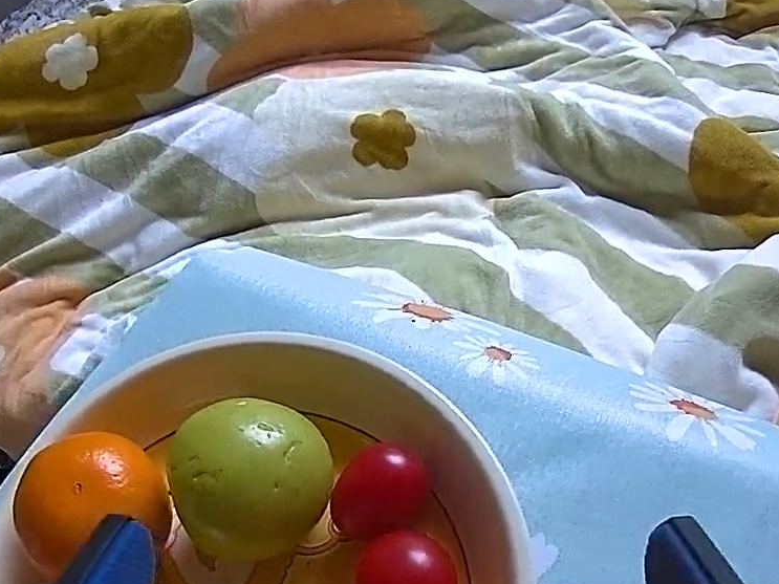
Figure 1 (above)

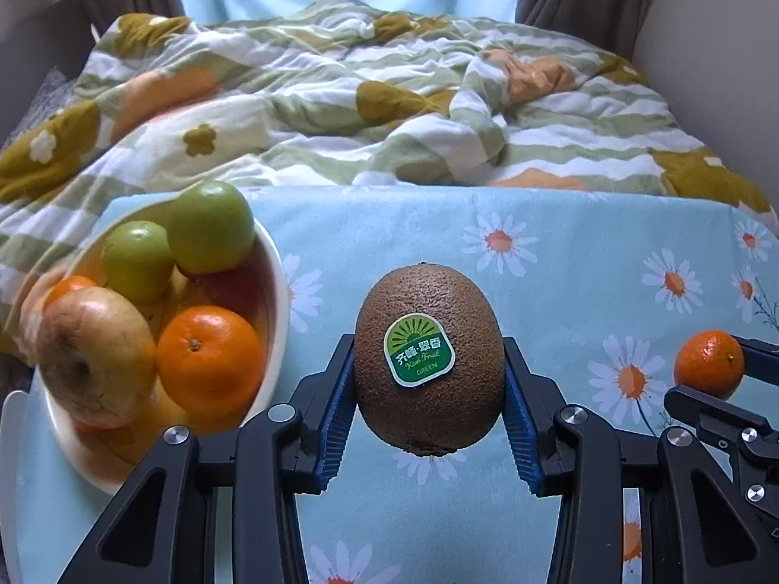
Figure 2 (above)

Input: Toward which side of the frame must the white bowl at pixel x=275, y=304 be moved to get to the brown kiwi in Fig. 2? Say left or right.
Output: Right.
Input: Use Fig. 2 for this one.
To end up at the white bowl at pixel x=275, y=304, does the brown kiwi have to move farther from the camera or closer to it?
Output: Farther.
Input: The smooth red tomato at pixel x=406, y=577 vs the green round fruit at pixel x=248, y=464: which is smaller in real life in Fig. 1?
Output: The smooth red tomato.
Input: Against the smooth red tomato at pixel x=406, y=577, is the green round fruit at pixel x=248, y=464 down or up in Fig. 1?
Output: Up.
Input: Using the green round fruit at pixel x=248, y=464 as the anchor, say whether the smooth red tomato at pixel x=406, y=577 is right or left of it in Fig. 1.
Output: Right.
